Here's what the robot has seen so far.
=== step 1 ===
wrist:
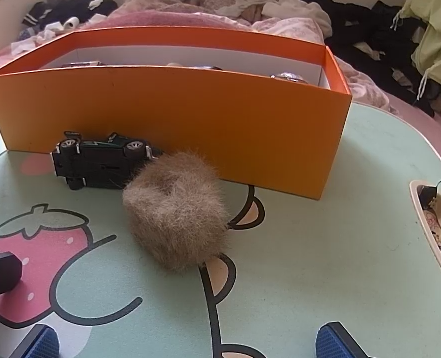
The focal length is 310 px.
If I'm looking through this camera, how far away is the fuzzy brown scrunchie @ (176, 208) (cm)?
About 12.0 centimeters.
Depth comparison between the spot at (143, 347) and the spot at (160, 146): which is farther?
The spot at (160, 146), by depth.
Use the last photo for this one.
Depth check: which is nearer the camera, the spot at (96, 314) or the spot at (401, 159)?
The spot at (96, 314) is closer to the camera.
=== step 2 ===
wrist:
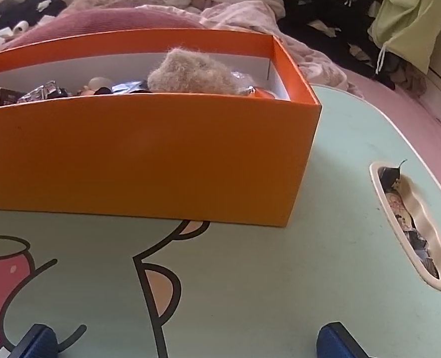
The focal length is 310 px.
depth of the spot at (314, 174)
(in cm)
Around 19.1 centimeters.
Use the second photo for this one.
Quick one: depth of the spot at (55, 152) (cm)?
Maybe 12.4 centimeters.
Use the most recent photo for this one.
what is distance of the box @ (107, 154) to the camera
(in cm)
Depth: 12.6 centimeters.
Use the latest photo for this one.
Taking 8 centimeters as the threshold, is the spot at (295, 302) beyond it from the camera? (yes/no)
yes
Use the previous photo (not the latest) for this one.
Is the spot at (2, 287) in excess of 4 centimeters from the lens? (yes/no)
yes
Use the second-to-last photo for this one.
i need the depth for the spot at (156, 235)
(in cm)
About 12.1 centimeters from the camera.
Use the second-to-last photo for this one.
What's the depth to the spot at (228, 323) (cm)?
I'd estimate 11.3 centimeters.
